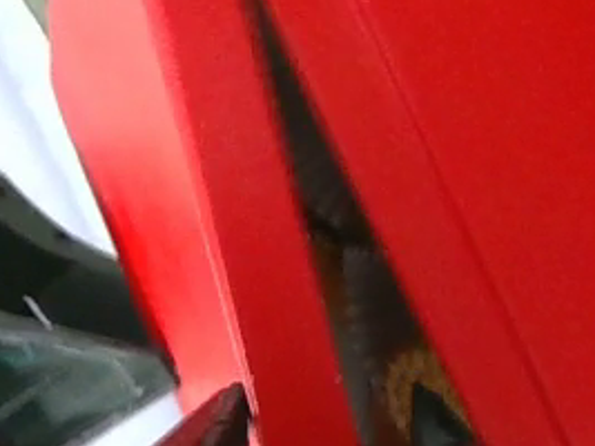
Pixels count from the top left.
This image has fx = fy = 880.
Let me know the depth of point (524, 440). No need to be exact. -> Around 0.11 metres.
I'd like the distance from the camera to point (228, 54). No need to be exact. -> Estimated at 0.11 metres.
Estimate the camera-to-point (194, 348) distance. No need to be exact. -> Looks like 0.24 metres.
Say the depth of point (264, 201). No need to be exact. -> Its depth is about 0.11 metres.
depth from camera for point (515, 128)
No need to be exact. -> That's 0.12 metres.
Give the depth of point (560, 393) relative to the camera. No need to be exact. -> 0.12 metres or so.
